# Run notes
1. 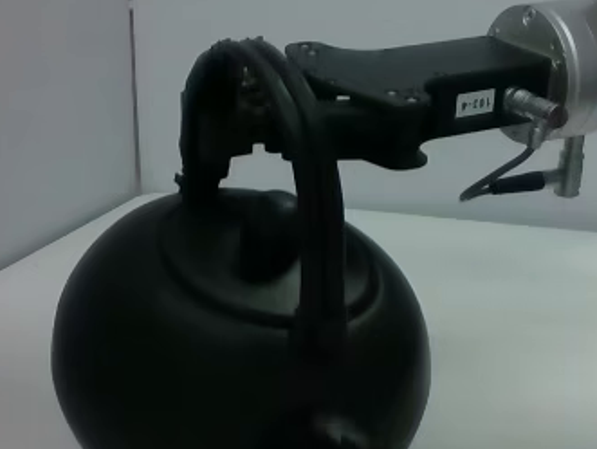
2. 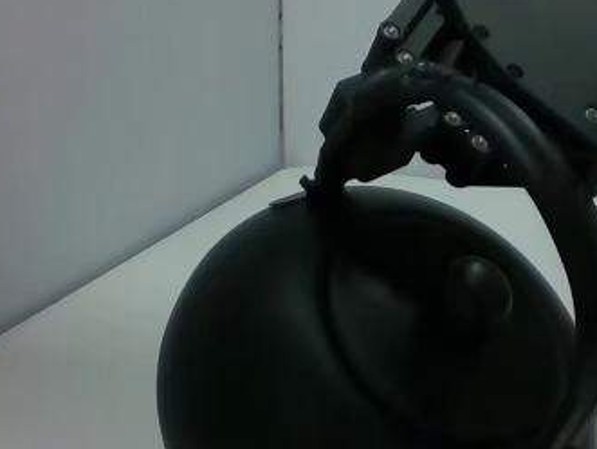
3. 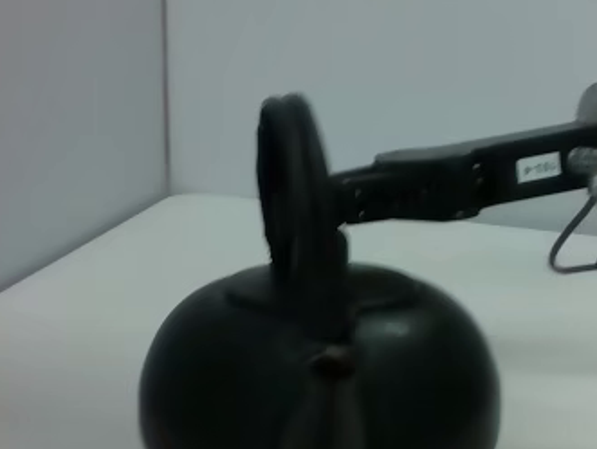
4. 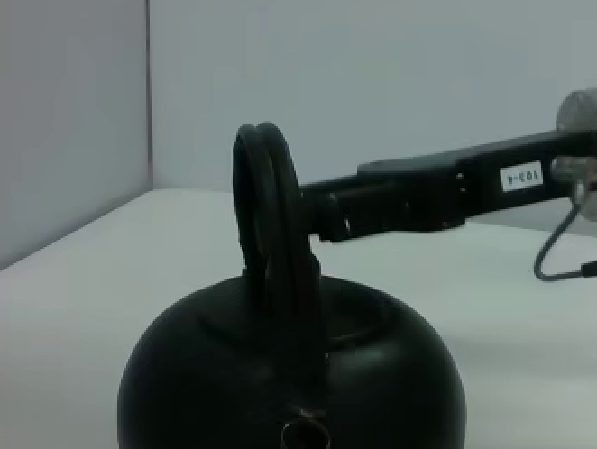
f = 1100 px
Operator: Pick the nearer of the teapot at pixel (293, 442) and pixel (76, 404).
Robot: teapot at pixel (293, 442)
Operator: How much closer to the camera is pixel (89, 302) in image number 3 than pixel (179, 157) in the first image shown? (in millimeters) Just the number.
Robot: 254
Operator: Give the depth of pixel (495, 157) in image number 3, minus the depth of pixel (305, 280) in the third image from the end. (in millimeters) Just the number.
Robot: 160
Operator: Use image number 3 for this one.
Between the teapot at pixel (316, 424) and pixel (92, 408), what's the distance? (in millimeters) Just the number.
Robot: 212
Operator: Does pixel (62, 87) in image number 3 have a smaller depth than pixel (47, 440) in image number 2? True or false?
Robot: False
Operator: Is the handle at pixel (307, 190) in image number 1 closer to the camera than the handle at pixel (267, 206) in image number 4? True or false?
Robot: True
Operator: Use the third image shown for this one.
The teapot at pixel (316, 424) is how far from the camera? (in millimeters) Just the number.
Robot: 349
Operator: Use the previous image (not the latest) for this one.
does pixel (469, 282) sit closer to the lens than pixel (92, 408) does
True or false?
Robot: False
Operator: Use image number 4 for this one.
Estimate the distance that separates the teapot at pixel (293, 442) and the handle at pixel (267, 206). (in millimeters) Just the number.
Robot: 80
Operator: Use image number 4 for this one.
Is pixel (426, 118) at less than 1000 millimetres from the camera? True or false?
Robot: True
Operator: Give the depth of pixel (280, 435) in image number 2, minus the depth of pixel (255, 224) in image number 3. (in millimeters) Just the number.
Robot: -557
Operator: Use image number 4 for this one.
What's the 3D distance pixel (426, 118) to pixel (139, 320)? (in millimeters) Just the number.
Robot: 308
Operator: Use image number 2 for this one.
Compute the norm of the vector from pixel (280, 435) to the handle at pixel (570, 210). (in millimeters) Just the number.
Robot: 89
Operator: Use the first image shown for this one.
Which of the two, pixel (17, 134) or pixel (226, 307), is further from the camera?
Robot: pixel (17, 134)
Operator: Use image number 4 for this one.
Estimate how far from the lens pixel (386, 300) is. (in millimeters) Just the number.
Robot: 428
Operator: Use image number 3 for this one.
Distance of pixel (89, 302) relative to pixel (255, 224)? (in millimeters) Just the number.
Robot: 188
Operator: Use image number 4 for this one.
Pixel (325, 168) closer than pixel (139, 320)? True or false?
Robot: False
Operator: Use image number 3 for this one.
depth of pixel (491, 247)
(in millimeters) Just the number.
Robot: 780
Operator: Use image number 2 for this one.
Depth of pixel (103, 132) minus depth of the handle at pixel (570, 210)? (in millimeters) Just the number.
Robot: 423
